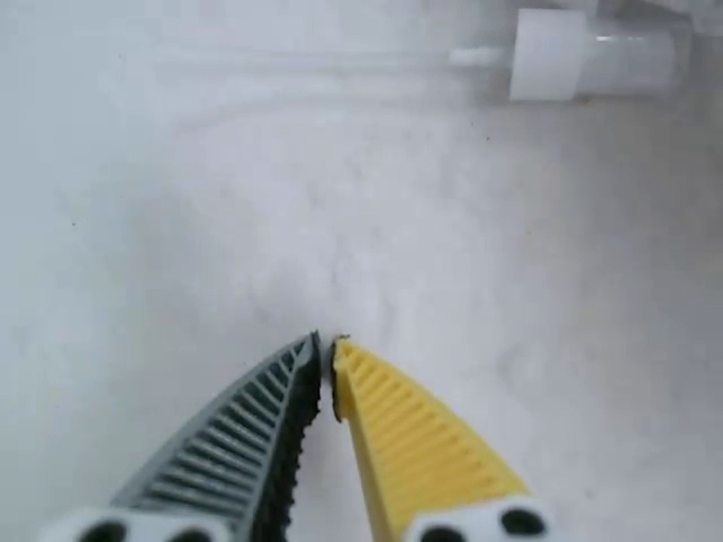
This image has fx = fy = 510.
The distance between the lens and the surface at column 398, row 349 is 15.7 centimeters.
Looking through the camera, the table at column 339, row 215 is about 17.0 centimeters away.
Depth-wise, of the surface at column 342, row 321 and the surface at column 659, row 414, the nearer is the surface at column 659, row 414.
